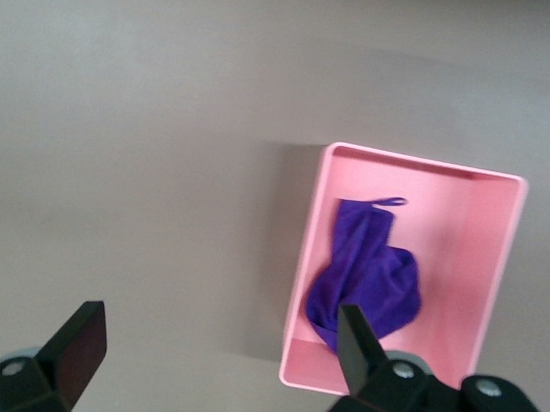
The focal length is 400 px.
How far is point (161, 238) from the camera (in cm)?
58.5
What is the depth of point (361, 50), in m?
0.544
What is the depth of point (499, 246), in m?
0.483
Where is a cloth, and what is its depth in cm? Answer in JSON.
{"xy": [364, 274], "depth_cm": 56.9}
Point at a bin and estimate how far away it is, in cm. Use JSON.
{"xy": [480, 260], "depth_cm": 51.4}
